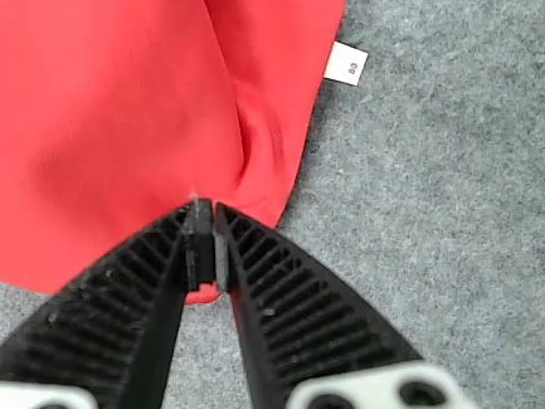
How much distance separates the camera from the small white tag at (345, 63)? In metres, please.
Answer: about 0.235 m
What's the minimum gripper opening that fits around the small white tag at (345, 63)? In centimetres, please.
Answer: about 1.5 cm
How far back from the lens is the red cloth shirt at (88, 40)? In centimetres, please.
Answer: about 17.7 cm
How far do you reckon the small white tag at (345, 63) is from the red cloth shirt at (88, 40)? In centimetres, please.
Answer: about 10.8 cm
